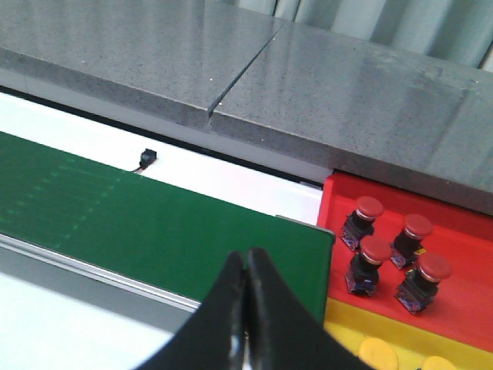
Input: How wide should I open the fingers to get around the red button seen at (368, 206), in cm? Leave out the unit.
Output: 3.5
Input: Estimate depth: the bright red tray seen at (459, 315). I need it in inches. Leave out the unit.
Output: 19.0
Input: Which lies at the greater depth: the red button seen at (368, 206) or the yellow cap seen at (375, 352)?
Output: red button
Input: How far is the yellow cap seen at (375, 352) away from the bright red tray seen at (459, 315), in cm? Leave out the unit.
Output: 19.8
